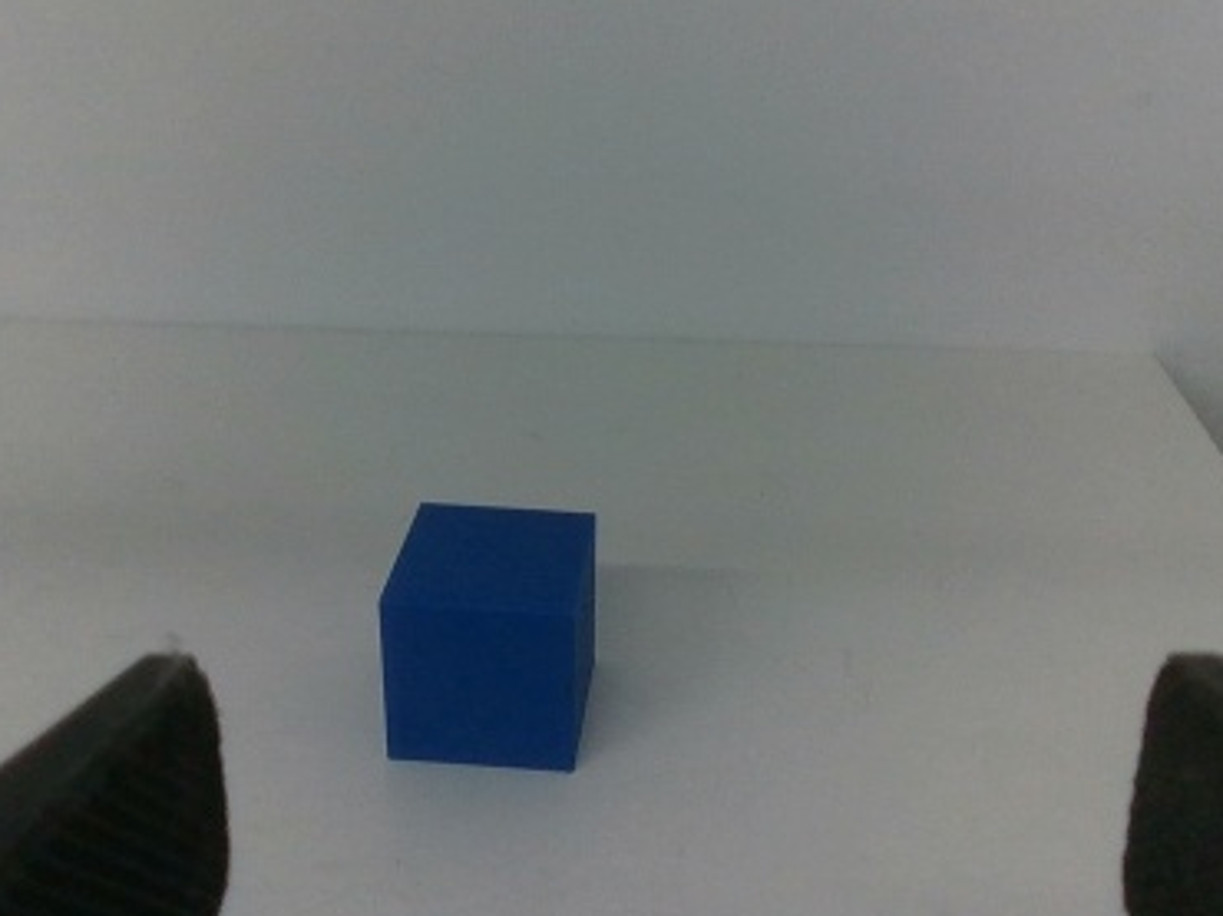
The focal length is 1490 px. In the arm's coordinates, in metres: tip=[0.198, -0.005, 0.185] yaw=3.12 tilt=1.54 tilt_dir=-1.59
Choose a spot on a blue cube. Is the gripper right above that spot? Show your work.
Blue cube: at (487, 633)
Where the gripper would land: below the image
Error right in the image ≈ -0.035 m
Error up in the image ≈ 0.225 m
Image right, in the arm's axes = (cos(yaw), sin(yaw)) = (cos(3.12), sin(3.12)) = (-1.000, 0.022)
Image up, in the arm's axes = (-sin(yaw), cos(yaw)) = (-0.022, -1.000)
Move = error right * image right + error up * image up = -0.035 * (-1.000, 0.022) + 0.225 * (-0.022, -1.000) = (0.030, -0.226) m
Target = tip + move = (0.198, -0.005) + (0.030, -0.226) = (0.228, -0.231) m
Length of the move = sqrt(0.030^2 + (-0.226)^2) = 0.228 m
Lined up (within 0.02 m)? 0.228 >= 0.02, so no
